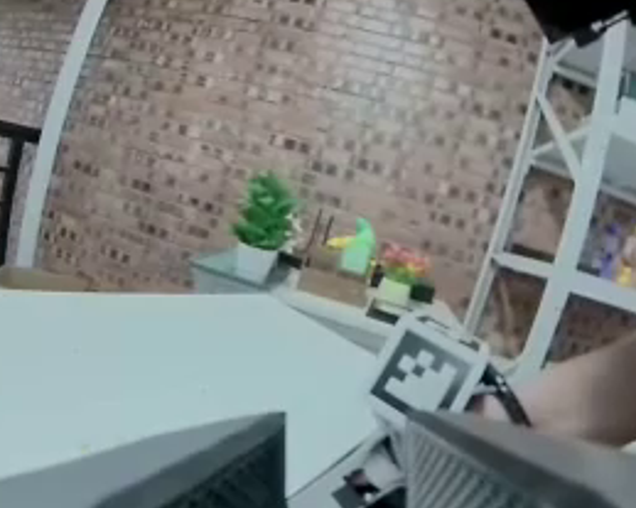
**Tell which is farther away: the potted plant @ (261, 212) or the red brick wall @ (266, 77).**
The red brick wall.

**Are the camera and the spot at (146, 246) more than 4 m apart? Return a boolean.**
False

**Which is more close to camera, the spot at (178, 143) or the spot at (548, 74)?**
The spot at (548, 74).

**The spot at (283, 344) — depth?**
0.64 m.

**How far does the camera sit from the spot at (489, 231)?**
1.41 m.

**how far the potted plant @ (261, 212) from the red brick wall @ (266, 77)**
0.91 m.

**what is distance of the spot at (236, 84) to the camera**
1.52 m.

